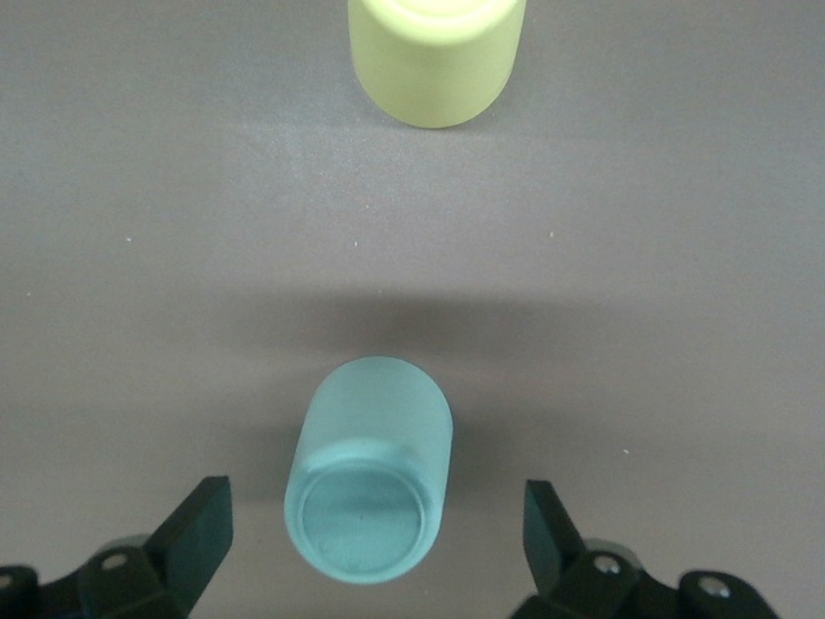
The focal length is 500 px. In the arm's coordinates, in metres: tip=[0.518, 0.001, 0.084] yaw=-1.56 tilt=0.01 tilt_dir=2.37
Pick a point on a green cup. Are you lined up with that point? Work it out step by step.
Green cup: pixel (370, 490)
Going straight down, the gripper lands at: (384, 481)
Offset right in the image ≈ -0.005 m
Offset up in the image ≈ -0.003 m
Image right, in the arm's axes = (cos(yaw), sin(yaw)) = (cos(-1.56), sin(-1.56)) = (0.011, -1.000)
Image up, in the arm's axes = (-sin(yaw), cos(yaw)) = (1.000, 0.011)
Move = offset right × image right + offset up × image up = -0.005 × (0.011, -1.000) + (-0.003) × (1.000, 0.011) = (-0.003, 0.005) m
Target = tip + move = (0.518, 0.001) + (-0.003, 0.005) = (0.515, 0.006) m
Distance to move = √((-0.003)² + 0.005²) = 0.006 m
Lined up (within 0.02 m)? 0.006 < 0.02, so yes
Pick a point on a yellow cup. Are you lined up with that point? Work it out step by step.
Yellow cup: pixel (436, 58)
Going straight down, the gripper lands at: (384, 481)
Offset right in the image ≈ 0.020 m
Offset up in the image ≈ 0.143 m
Image right, in the arm's axes = (cos(yaw), sin(yaw)) = (cos(-1.56), sin(-1.56)) = (0.011, -1.000)
Image up, in the arm's axes = (-sin(yaw), cos(yaw)) = (1.000, 0.011)
Move = offset right × image right + offset up × image up = 0.020 × (0.011, -1.000) + 0.143 × (1.000, 0.011) = (0.143, -0.018) m
Target = tip + move = (0.518, 0.001) + (0.143, -0.018) = (0.661, -0.017) m
Distance to move = √(0.143² + (-0.018)²) = 0.144 m
Lined up (within 0.02 m)? 0.144 ≥ 0.02, so no
